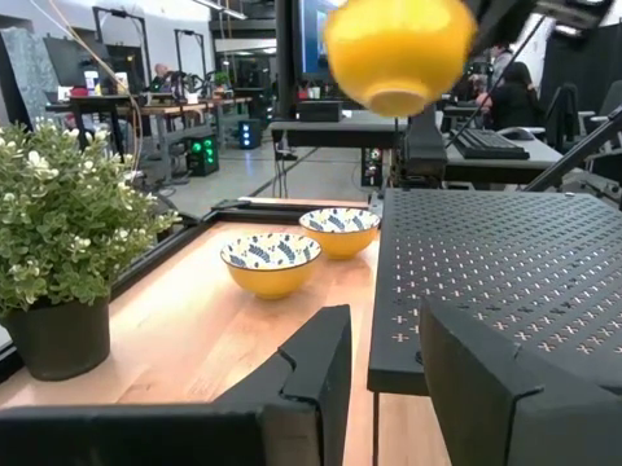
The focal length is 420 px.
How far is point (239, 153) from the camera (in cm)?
460.6
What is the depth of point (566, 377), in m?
0.062
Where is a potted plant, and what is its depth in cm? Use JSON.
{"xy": [40, 225], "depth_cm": 29.0}
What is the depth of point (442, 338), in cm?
8.4
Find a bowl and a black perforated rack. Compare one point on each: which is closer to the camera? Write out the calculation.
Bowl: at (270, 258), depth ≈ 55.6 cm
Black perforated rack: at (599, 293), depth ≈ 23.9 cm
Compare the depths: 23.9 < 55.6
Closer to the camera: black perforated rack
